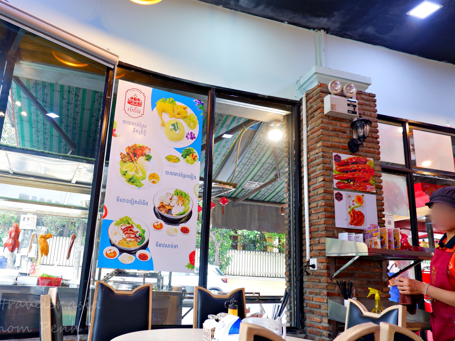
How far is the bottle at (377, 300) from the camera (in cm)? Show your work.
Opposite edges: (373, 288), (376, 313)
Actual size ≈ 17.9 cm
Size in the image = sqrt((376 - 373)^2 + (313 - 288)^2) = 25 px
Focal length ≈ 350 px
Depth = focal length * actual size / size in the image = 350 * 17.9 / 25 = 250.6 cm
